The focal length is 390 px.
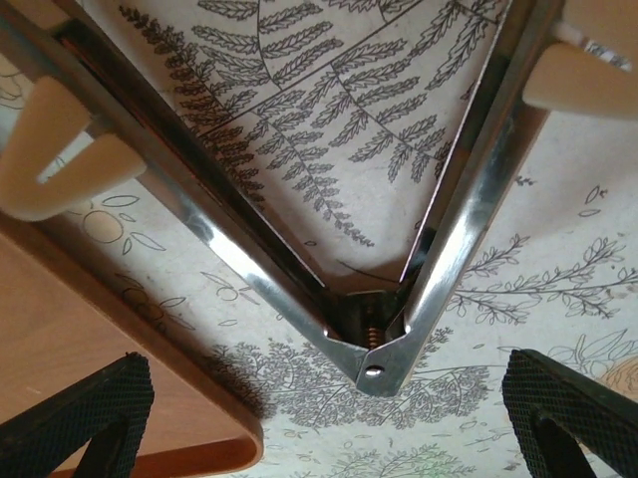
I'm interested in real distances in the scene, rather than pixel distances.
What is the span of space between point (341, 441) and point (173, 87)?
175 mm

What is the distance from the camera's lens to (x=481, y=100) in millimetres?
78

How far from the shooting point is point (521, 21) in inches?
2.61

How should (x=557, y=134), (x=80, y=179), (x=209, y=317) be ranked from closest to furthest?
(x=80, y=179)
(x=557, y=134)
(x=209, y=317)

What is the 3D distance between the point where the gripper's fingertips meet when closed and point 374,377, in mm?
27

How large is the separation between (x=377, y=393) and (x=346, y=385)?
0.036m

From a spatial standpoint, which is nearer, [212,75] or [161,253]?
[212,75]

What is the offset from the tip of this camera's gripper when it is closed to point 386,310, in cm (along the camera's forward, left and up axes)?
(1.9, -1.7, 1.2)

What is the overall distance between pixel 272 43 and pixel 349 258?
60 mm

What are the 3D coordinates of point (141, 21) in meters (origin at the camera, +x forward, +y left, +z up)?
(0.076, 0.036, 0.044)

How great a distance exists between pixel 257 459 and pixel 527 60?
0.180 metres

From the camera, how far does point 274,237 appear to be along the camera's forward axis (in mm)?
107

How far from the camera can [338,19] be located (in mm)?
74

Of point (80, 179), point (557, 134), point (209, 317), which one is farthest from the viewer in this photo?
point (209, 317)

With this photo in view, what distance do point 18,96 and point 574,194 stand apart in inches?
5.25

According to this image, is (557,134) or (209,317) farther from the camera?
(209,317)

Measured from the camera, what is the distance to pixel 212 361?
0.152m

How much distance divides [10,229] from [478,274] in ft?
0.418

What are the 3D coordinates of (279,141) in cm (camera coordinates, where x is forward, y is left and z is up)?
(9.1, 1.0, 2.4)

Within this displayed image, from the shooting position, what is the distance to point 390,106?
0.084 m

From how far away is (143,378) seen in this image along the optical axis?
9.3 centimetres

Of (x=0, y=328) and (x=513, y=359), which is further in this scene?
(x=0, y=328)

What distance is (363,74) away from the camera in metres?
0.080

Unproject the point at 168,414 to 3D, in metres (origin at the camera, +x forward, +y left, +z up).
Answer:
(0.177, 0.070, -0.079)

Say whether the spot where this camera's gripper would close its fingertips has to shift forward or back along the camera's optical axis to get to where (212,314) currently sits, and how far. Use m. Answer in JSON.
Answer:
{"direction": "forward", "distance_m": 0.037}

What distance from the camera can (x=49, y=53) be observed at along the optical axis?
0.203ft

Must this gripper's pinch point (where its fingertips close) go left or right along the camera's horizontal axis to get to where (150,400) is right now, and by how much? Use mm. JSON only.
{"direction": "left", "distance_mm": 45}
